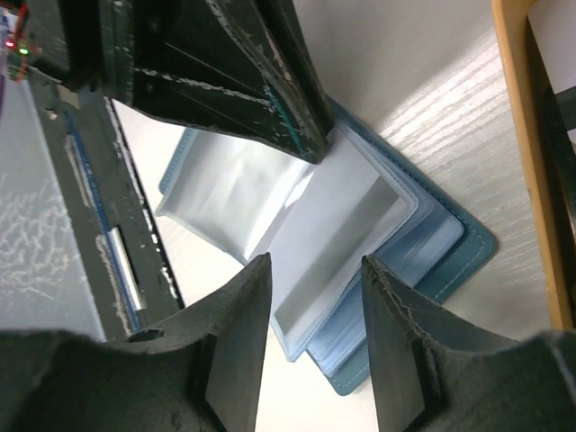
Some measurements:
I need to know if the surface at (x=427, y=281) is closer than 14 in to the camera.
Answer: yes
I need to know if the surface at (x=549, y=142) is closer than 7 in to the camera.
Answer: yes
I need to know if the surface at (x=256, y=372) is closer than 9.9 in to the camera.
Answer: yes
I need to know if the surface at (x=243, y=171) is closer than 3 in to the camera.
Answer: no
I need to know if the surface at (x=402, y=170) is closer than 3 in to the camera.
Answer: no
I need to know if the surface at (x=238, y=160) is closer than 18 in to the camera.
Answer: yes
